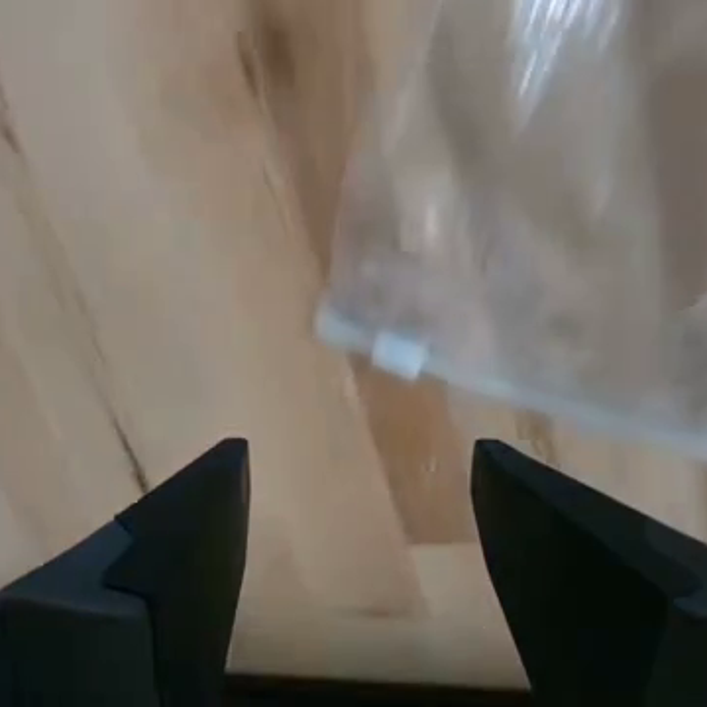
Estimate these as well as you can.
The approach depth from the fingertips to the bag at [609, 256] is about 5.8 cm.
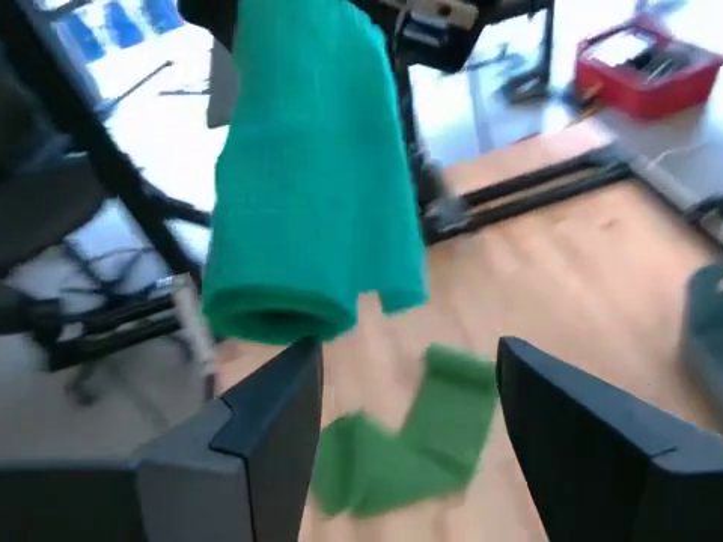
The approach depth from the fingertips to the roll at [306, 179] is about 1.6 cm.
